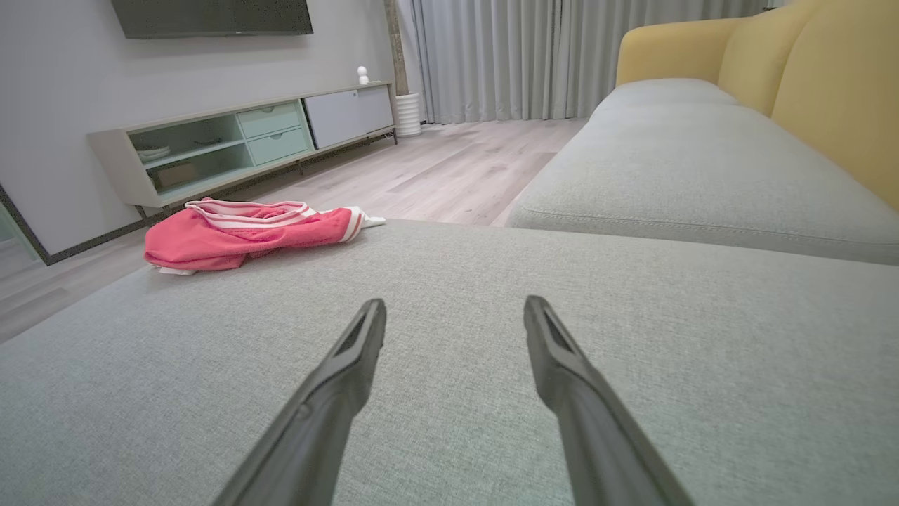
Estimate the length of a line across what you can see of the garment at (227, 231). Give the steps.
Physical size: about 26.6 cm
Edges: (145, 242), (365, 214)
Size in the image = sqrt((365 - 145)^2 + (242 - 214)^2) = 222 px
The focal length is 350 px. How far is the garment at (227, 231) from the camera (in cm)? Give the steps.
Depth = focal length * physical size / size in the image = 350 * 26.6 / 222 = 41.9 cm
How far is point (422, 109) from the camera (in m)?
3.84
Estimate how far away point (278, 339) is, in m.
0.28
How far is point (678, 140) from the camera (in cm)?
72.5
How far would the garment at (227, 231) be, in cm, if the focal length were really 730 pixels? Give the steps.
Depth = focal length * physical size / size in the image = 730 * 26.6 / 222 = 87.5 cm
